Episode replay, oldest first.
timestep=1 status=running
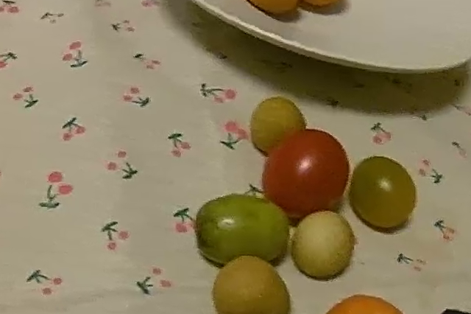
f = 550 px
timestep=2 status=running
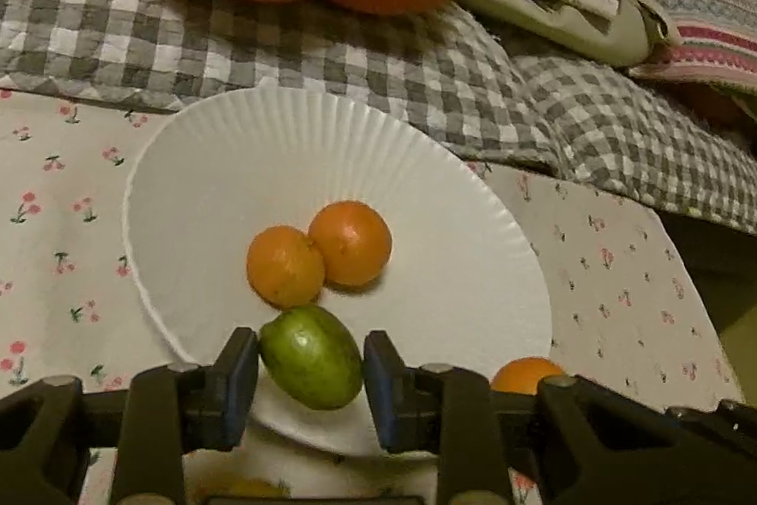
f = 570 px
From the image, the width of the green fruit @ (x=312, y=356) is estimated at 2.6 cm.
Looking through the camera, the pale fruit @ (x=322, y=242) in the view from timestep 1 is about 21.3 cm away.
